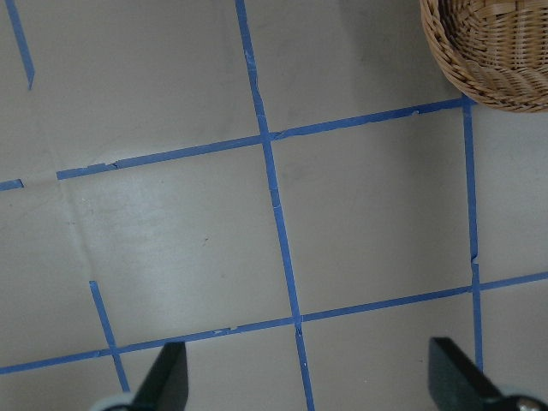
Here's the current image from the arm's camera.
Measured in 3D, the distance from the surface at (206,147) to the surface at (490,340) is 17.9 inches.
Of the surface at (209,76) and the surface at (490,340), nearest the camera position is the surface at (209,76).
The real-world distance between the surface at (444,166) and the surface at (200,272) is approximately 12.8 inches.
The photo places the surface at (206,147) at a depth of 18.2 inches.
